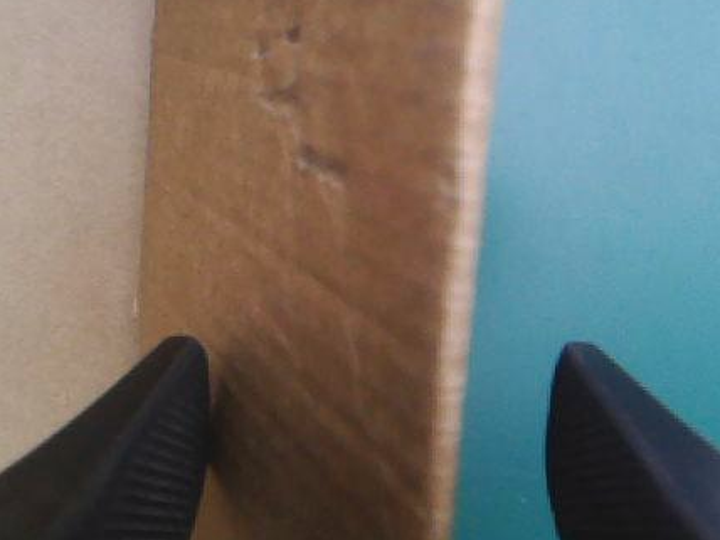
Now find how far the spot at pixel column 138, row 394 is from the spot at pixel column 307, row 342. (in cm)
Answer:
2.0 centimetres
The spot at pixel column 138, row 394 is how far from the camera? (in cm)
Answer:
10.0 centimetres
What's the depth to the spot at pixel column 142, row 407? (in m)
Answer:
0.097 metres
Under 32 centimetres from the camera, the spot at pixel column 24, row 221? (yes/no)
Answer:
yes
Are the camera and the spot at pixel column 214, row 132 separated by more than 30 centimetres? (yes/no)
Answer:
no
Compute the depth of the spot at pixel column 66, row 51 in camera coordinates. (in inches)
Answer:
6.5 inches
